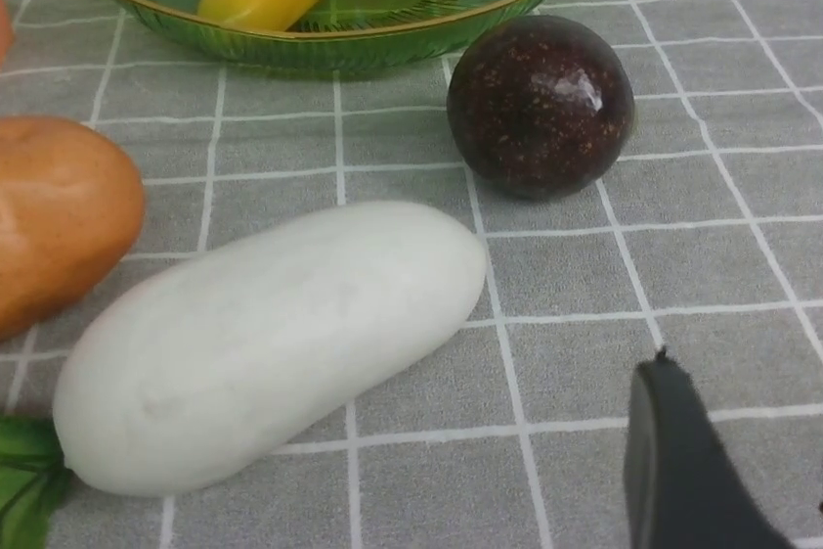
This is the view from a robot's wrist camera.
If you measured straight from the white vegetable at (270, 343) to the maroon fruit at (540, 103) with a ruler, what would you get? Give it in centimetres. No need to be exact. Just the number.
13

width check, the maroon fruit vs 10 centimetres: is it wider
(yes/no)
No

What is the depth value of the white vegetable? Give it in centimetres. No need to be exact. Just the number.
22

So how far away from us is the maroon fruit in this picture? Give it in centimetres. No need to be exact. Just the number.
29

